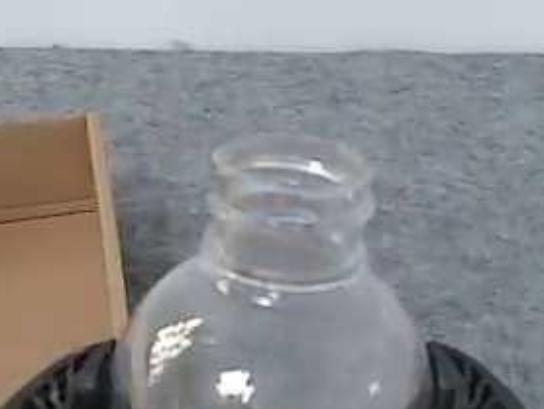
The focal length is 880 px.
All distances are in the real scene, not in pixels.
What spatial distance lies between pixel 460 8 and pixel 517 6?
3.3cm

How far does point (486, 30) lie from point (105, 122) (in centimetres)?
22.6

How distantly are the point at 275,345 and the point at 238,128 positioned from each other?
1.105 ft

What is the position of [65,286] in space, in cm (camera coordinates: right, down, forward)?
(-8.2, 3.2, 35.6)

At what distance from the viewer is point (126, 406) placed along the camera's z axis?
0.394 feet

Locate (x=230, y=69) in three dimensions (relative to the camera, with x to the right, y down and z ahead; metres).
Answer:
(-0.023, -0.076, 0.495)

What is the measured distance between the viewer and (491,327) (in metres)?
0.35

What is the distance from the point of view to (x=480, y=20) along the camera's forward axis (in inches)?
19.98

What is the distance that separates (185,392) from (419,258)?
0.27m

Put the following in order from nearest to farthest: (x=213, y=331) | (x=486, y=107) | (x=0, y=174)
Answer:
1. (x=213, y=331)
2. (x=0, y=174)
3. (x=486, y=107)

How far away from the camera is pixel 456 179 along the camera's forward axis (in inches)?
16.49

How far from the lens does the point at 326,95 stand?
476 mm

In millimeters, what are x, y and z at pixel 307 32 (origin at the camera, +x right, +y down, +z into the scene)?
(20, -100, 510)

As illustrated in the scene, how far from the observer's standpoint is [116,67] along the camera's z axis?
0.49 m

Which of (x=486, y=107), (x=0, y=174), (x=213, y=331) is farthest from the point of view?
(x=486, y=107)

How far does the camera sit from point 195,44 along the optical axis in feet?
1.68

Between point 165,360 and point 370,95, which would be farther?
point 370,95

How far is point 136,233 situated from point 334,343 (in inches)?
10.84

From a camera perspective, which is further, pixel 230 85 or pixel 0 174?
pixel 230 85

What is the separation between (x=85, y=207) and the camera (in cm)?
38.8

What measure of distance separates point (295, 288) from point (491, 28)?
42.7 centimetres

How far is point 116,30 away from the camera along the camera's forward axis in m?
0.51

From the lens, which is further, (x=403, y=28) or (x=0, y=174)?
(x=403, y=28)
